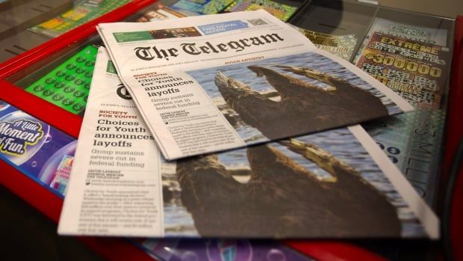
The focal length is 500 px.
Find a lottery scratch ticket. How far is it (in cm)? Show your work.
Location: (408, 67)
Edges: (366, 46), (443, 86)
Size in pixels = √((443 − 366)² + (86 − 46)²) = 87 px
Physical size ≈ 9.2 cm
Distance = focal length × physical size / size in pixels = 500 × 9.2 / 87 = 52.9 cm
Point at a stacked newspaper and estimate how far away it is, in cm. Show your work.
Location: (225, 115)
Edges: (85, 118), (437, 220)
Size in pixels = √((437 − 85)² + (220 − 118)²) = 366 px
Physical size ≈ 30.2 cm
Distance = focal length × physical size / size in pixels = 500 × 30.2 / 366 = 41.3 cm
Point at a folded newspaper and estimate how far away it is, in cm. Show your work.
Location: (231, 182)
Edges: (73, 167), (434, 215)
Size in pixels = √((434 − 73)² + (215 − 167)²) = 364 px
Physical size ≈ 27.5 cm
Distance = focal length × physical size / size in pixels = 500 × 27.5 / 364 = 37.8 cm
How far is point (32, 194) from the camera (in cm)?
39.8
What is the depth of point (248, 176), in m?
0.39
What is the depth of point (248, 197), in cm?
37.2
